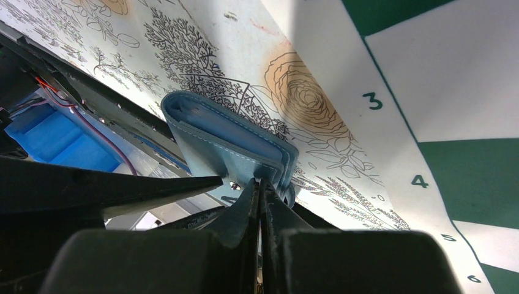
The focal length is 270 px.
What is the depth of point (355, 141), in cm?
9.9
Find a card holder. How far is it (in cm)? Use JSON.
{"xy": [231, 150], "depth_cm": 13.2}
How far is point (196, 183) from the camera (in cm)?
15.8
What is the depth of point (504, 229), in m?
0.087
